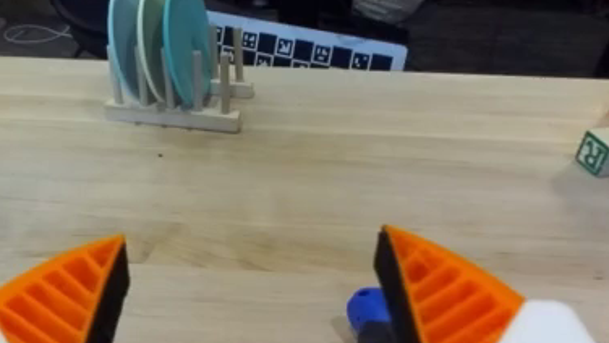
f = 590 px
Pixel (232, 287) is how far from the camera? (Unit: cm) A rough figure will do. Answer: Looks like 38 cm.
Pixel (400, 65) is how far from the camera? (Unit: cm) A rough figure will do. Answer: Looks like 150 cm.
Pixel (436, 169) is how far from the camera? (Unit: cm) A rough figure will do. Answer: Looks like 51 cm.
